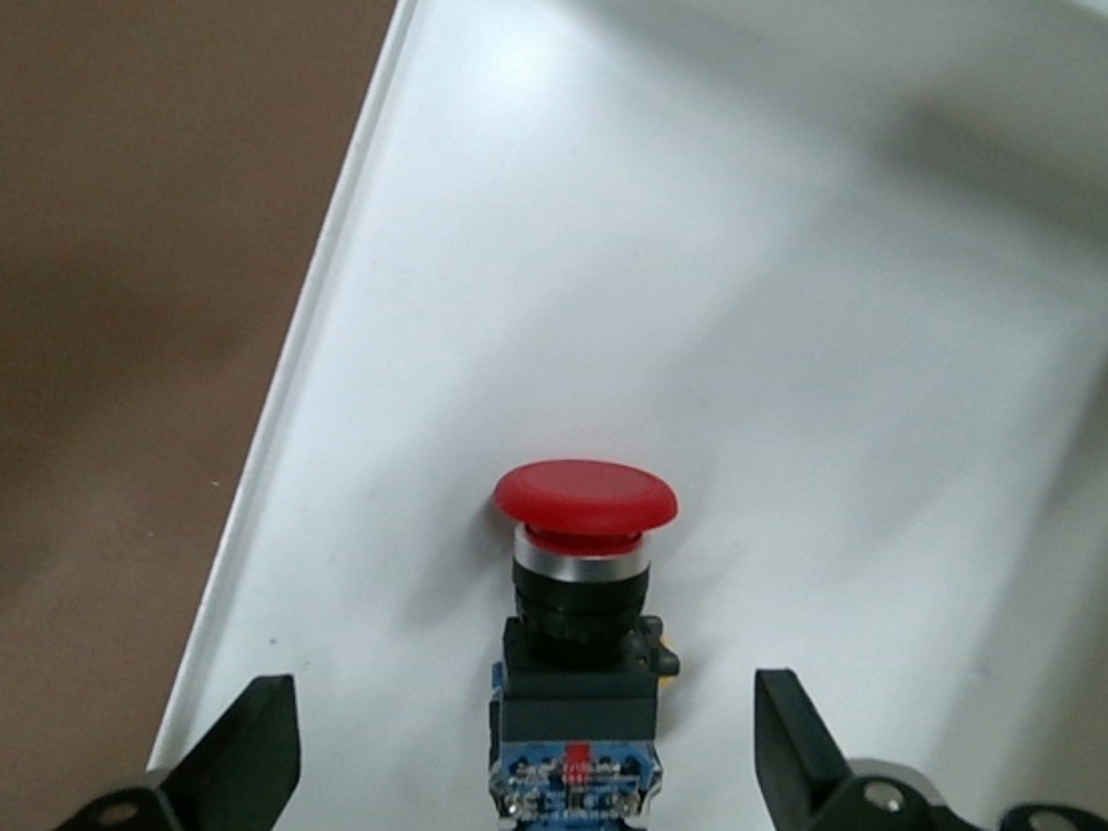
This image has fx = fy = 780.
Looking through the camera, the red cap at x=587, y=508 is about 15.0 centimeters away.
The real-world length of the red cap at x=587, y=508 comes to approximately 3.5 centimeters.
